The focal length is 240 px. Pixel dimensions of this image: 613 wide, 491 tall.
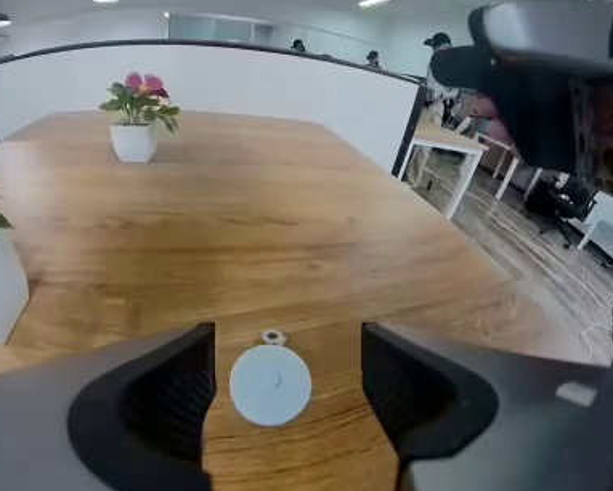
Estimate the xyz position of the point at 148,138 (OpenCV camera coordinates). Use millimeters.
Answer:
(-254, -166, 317)

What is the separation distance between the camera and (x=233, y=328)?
0.177 m

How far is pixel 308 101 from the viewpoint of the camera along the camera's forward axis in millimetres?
775

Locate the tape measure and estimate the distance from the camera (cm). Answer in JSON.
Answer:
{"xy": [273, 381], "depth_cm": 14.4}

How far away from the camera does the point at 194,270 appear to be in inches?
8.25

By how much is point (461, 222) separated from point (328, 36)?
505.9cm

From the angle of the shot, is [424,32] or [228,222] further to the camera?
[424,32]

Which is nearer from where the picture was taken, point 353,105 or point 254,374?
point 254,374

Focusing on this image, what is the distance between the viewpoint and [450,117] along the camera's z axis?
2.000 m

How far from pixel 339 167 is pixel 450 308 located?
1.158 ft

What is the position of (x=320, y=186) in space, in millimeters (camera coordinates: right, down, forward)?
(24, -98, 396)

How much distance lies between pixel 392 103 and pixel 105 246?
3.453 feet

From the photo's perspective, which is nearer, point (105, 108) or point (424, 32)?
point (105, 108)

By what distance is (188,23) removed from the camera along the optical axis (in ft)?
11.148

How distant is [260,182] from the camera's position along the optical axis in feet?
1.207

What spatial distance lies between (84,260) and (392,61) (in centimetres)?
645.3

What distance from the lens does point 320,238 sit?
288 mm

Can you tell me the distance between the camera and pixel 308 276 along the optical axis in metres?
0.236
